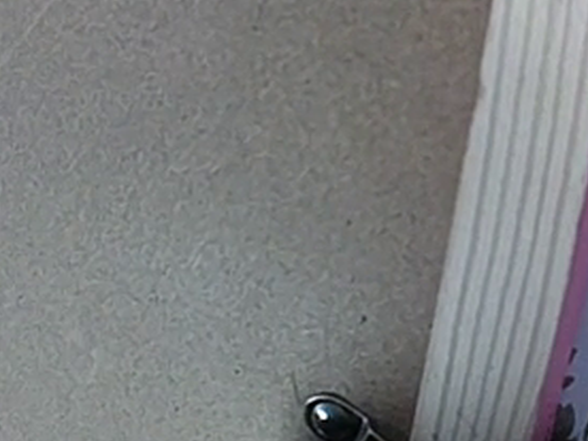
So is pixel <373, 422> further from the camera than 20 centimetres, would you say? -> Nope.
Distance from camera: which is greater, pixel <354, 382> or pixel <452, 248>? -> Pixel <354, 382>.
Say the depth of pixel <525, 165>. -> Roughly 8.4 centimetres.
